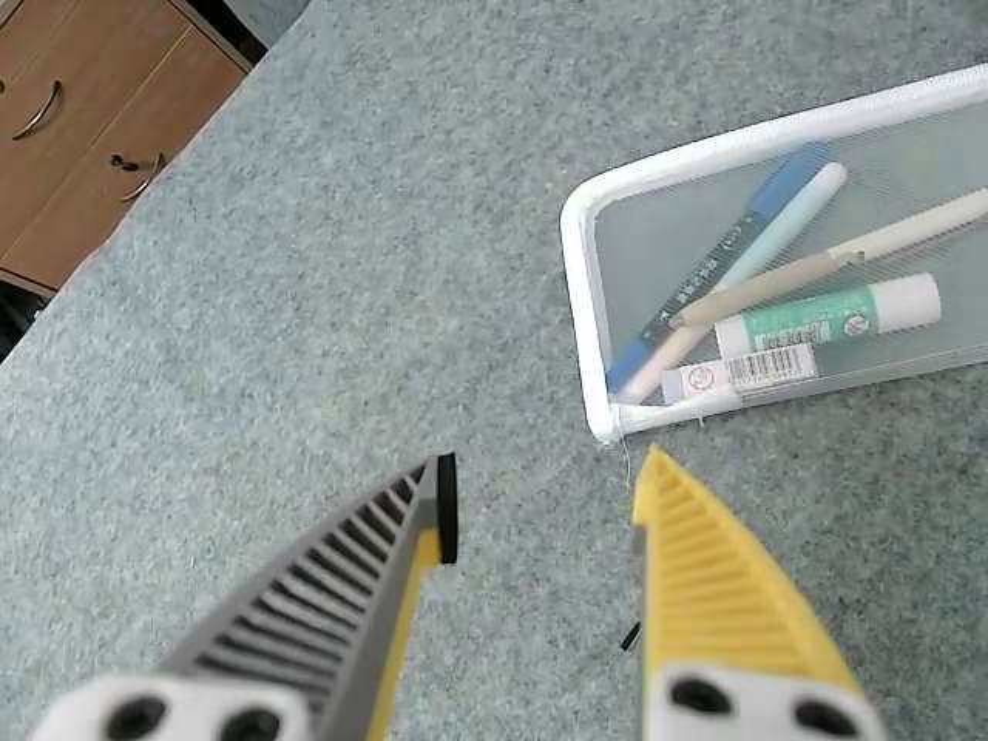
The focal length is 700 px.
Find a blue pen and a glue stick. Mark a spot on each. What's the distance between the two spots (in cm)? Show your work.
Blue pen: at (808, 161), depth ≈ 31.4 cm
Glue stick: at (903, 301), depth ≈ 28.1 cm
Difference in the image plane ≈ 6.9 cm
Depth difference = 31.4 - 28.1 = 3.3 cm
Distance = sqrt(difference in the image plane^2 + depth difference^2) = sqrt(6.9^2 + 3.3^2) = 7.6 cm
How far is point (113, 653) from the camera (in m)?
0.391
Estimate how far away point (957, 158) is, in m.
0.292
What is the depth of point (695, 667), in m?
0.077
